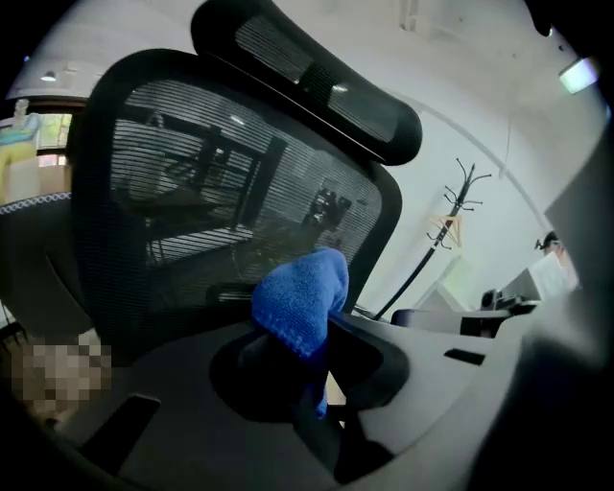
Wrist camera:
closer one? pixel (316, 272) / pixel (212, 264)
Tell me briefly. Looks like pixel (316, 272).
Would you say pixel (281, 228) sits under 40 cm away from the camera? yes
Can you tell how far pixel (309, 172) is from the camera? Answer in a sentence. It's about 18.3 cm away.
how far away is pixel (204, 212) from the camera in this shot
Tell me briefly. Around 13.8 cm.
